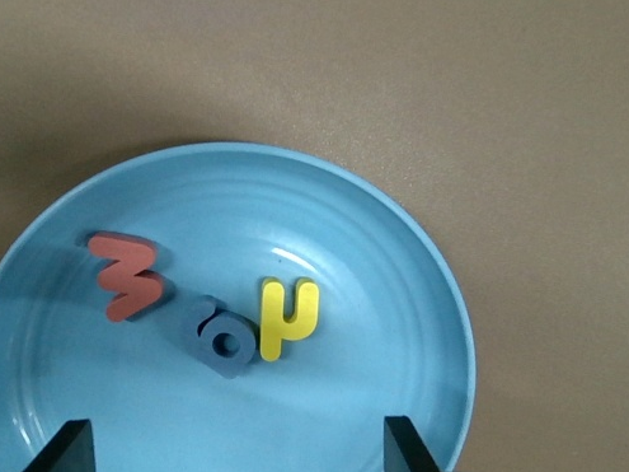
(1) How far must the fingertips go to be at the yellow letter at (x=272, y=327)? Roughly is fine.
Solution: 0.04 m.
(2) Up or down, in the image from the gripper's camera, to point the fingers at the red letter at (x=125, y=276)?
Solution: Up.
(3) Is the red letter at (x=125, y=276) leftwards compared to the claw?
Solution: Yes.
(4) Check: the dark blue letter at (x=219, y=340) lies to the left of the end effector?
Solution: Yes.
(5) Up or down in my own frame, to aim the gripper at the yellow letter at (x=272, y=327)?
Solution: Up.
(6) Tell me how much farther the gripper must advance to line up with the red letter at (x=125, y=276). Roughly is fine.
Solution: 0.03 m.
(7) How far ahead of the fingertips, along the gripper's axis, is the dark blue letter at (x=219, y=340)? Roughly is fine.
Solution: 0.04 m.
